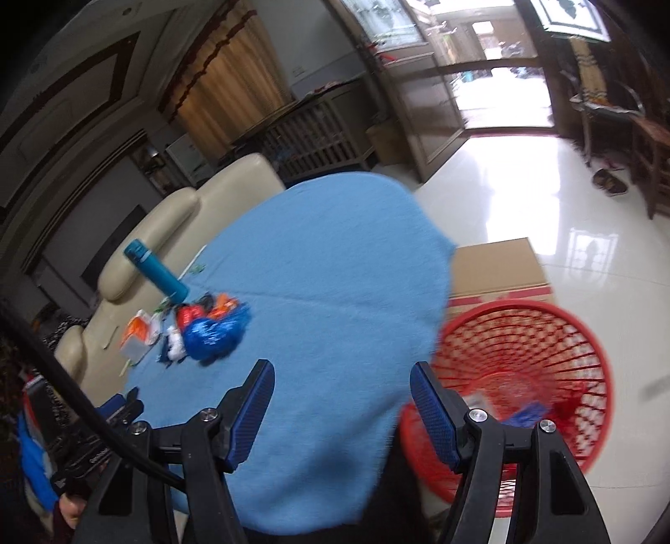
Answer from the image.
In the actual world, the surface at x=190, y=309 is how far from the cardboard box at x=497, y=267? Roughly is fine. Tell me briefly.
Estimated: 583 millimetres.
Tell me the distance between the camera and the cardboard box at x=497, y=267. Roughly is fine. Answer in a sentence.
The cardboard box at x=497, y=267 sits about 440 millimetres away.
distance from camera to the surface at x=190, y=309? Roughly is fine. Tell me briefly.
Depth: 400 millimetres.
